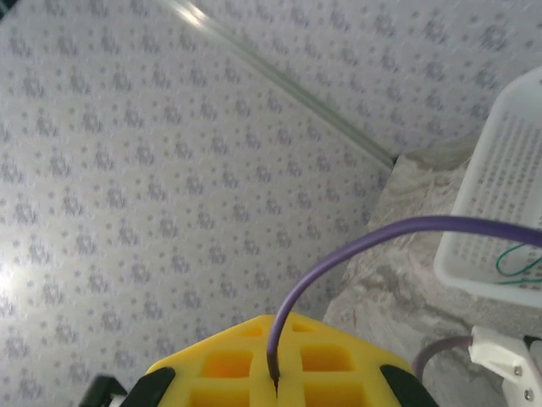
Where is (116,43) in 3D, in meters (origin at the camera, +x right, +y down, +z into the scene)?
(-0.355, -0.365, 0.746)

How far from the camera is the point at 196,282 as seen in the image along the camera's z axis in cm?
76.8

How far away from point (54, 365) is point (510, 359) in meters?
0.784

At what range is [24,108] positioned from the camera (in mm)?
681

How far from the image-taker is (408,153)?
89.7cm

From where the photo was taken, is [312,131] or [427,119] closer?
[427,119]

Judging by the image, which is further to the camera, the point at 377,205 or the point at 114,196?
the point at 377,205

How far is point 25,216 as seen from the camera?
0.668 metres

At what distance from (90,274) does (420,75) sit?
78.9 cm

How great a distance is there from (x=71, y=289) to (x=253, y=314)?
40.4 centimetres

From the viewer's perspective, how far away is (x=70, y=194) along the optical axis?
2.287 feet

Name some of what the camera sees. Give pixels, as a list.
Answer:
- purple cable (356, 242)

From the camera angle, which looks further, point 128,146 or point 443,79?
point 128,146

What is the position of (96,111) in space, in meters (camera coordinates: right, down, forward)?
(-0.387, -0.204, 0.725)

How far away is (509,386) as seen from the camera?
0.699ft

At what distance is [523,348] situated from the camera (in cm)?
20.8

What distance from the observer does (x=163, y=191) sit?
0.759m

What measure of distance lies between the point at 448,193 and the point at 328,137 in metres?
0.360
